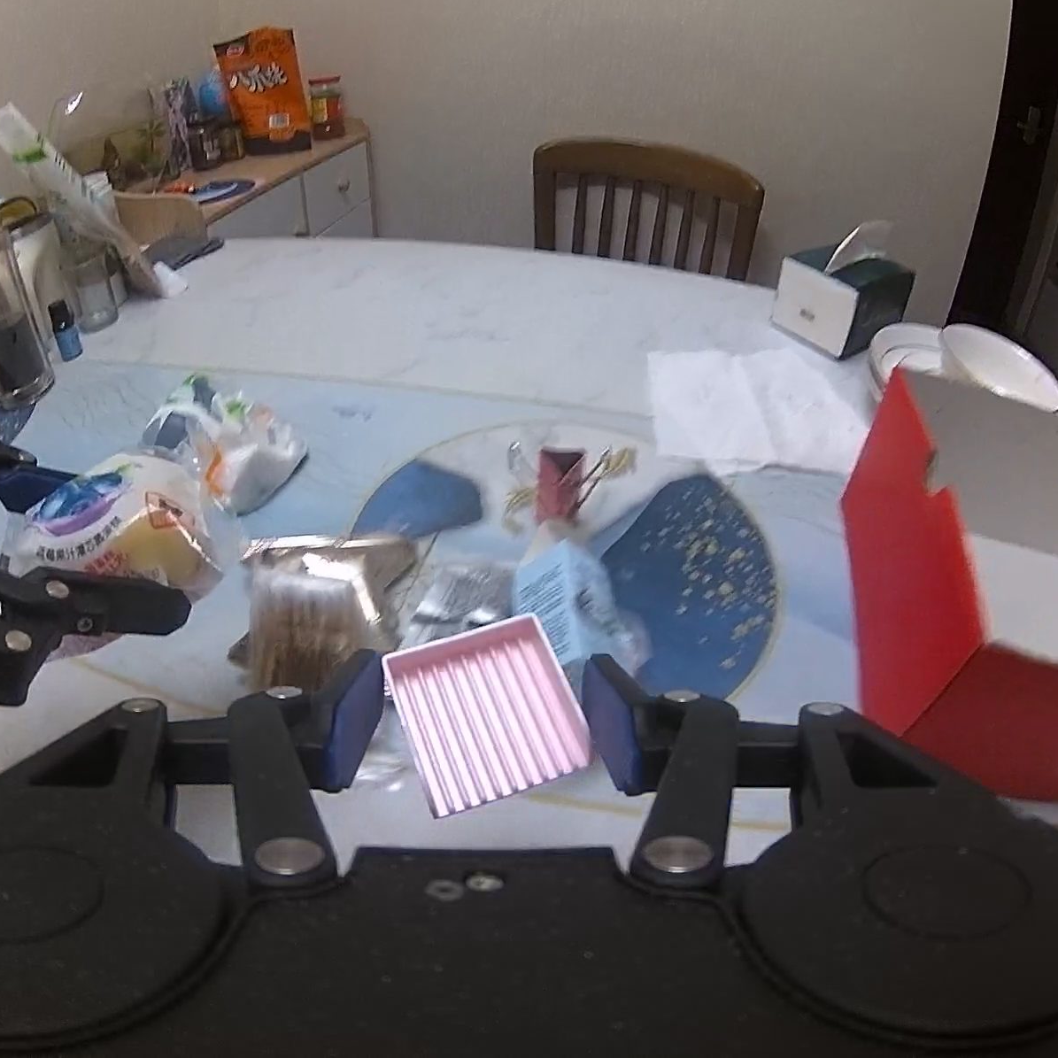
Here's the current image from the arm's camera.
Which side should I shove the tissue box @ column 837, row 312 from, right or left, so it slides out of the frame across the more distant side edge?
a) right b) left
a
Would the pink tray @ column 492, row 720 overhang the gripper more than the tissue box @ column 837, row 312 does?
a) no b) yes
a
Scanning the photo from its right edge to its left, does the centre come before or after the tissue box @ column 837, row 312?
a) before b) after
b
